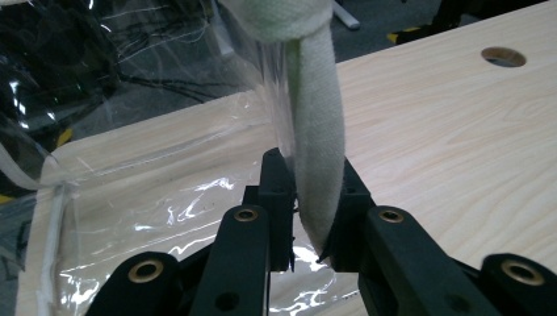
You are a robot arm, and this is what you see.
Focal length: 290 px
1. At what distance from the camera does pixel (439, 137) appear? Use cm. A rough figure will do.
about 28 cm
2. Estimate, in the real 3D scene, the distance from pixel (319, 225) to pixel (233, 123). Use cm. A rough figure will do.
about 26 cm
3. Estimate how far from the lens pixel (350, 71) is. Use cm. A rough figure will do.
about 37 cm
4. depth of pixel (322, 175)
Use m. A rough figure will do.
about 0.07 m
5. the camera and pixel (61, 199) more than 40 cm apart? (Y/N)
N
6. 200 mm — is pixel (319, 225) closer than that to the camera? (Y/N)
Y
